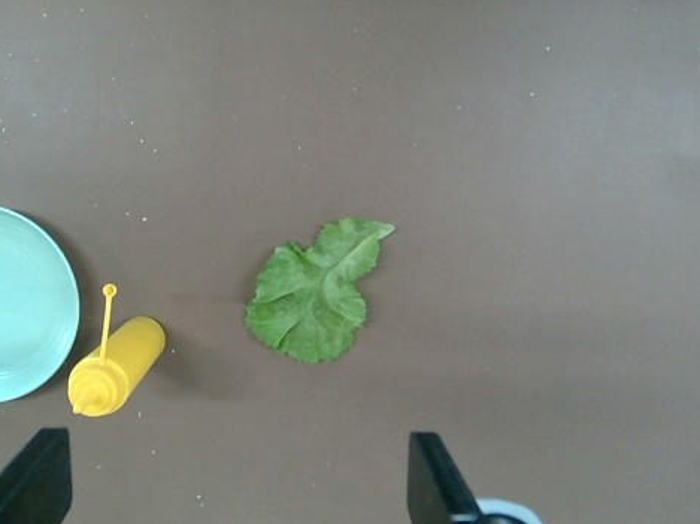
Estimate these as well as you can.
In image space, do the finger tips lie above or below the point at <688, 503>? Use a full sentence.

The finger tips appear above the point at <688, 503> in the 2D image.

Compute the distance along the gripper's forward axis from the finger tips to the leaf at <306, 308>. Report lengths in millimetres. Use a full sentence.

In the pointing direction, the distance still to close between the jaws and the leaf at <306, 308> is 407 millimetres.

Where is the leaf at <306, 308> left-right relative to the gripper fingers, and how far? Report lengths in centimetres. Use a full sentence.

Relative to the jaws, the side-to-side position of the leaf at <306, 308> is 3.8 centimetres right.

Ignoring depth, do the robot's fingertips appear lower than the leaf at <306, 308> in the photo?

Yes.

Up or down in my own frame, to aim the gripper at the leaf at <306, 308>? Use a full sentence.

In the gripper frame, the vertical direction toward the leaf at <306, 308> is down.

